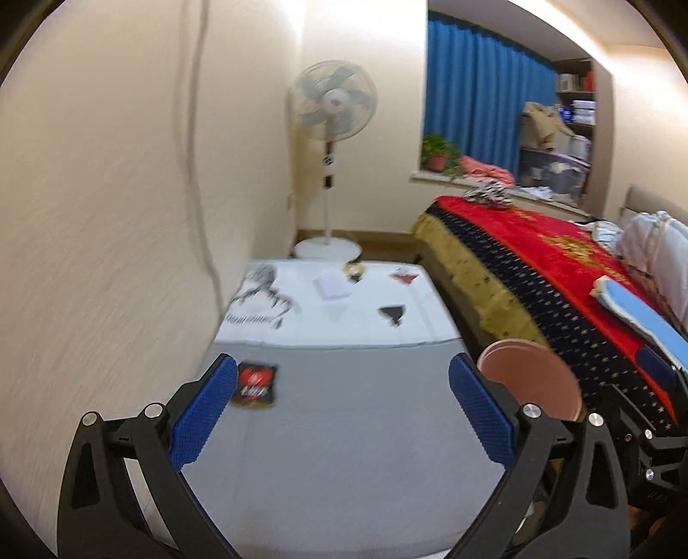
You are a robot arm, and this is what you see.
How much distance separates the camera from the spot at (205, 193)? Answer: Approx. 40.7 centimetres.
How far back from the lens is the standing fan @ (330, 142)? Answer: Approx. 127.8 centimetres.
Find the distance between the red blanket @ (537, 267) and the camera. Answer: Approx. 54.2 centimetres.
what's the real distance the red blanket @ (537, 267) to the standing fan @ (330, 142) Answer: Approx. 116.4 centimetres.
